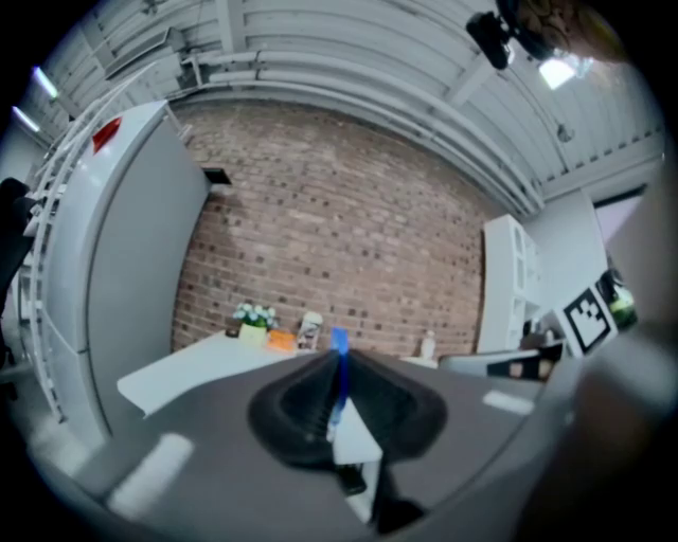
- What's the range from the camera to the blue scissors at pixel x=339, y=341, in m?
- 0.120 metres
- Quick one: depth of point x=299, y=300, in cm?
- 80.0 centimetres
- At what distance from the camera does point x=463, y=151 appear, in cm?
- 107.3 centimetres
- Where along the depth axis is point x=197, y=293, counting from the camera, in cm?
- 68.5 centimetres
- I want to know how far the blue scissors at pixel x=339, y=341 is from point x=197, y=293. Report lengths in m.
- 0.947 metres
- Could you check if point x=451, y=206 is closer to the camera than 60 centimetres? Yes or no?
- No
